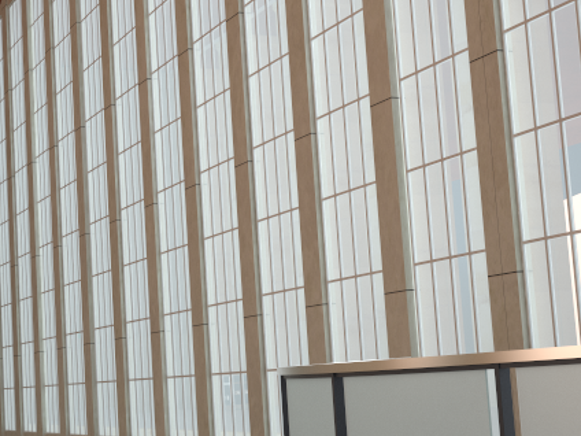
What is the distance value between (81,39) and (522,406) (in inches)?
1331

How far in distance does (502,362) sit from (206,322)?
2225 cm

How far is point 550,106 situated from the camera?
1790 cm

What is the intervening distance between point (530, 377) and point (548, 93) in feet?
33.8

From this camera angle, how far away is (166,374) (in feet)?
109

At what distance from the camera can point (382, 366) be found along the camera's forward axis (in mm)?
9727

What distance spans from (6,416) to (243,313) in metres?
25.5

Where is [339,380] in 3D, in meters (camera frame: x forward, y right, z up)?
(10.69, 0.43, -1.43)

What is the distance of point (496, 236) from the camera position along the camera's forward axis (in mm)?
18924

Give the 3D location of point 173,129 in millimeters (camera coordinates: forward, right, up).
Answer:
(32613, -3098, 2357)

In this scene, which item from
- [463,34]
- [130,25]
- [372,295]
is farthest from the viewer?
[130,25]

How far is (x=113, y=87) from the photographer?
37.1 m

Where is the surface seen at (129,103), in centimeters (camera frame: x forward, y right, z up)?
(3592, -468, 335)

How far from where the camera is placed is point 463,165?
1999cm

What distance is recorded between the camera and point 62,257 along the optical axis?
42.5m

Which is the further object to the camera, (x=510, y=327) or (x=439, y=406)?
(x=510, y=327)

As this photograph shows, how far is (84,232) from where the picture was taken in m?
39.7

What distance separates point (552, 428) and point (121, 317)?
95.1 feet

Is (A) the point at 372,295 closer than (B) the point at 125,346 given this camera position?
Yes

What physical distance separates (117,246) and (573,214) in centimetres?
2131

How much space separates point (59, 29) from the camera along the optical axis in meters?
42.9

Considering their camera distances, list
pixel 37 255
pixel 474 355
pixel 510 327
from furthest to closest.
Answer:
pixel 37 255 > pixel 510 327 > pixel 474 355

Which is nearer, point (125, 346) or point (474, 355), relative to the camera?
point (474, 355)
